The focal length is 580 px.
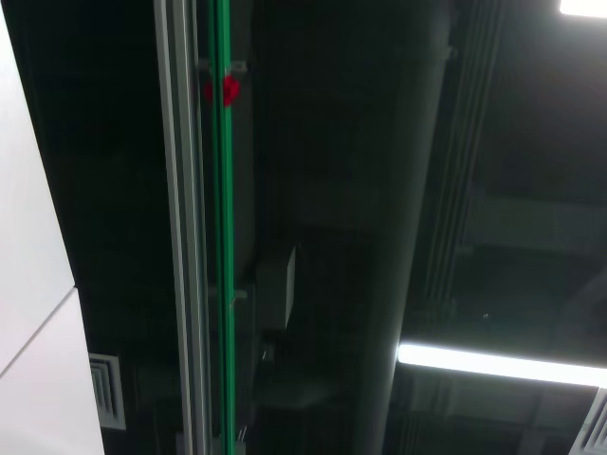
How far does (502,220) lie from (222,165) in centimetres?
114.8

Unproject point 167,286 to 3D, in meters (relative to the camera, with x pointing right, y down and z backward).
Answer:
(-0.523, 0.228, -2.332)

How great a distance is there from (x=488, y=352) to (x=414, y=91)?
3.969 feet

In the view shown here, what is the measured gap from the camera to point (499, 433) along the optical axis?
2617 millimetres

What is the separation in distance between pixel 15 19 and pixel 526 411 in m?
2.562

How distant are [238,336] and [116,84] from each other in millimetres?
1051

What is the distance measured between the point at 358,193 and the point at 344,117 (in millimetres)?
304

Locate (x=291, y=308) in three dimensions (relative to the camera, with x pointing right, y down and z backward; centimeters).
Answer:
(-2.3, 32.4, -238.6)

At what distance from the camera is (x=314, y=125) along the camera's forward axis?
2149mm

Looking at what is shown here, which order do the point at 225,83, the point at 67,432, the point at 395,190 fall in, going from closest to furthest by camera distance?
the point at 67,432 → the point at 225,83 → the point at 395,190

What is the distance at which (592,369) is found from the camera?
2.305 metres

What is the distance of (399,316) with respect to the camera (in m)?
2.406

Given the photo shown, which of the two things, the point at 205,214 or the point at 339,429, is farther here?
the point at 339,429

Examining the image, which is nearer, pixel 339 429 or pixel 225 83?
pixel 225 83

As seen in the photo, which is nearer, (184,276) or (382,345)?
(184,276)

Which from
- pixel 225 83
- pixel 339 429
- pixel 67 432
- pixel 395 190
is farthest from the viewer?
pixel 339 429

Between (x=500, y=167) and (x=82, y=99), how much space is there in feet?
5.155

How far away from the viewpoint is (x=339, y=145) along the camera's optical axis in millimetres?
2170

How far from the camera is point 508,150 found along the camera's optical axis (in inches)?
85.52

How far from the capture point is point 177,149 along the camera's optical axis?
186.9 cm

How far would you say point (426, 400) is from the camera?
2.582 meters

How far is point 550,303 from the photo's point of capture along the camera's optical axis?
242.2 centimetres

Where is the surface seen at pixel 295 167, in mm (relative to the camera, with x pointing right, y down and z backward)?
(-7, -243, -2218)
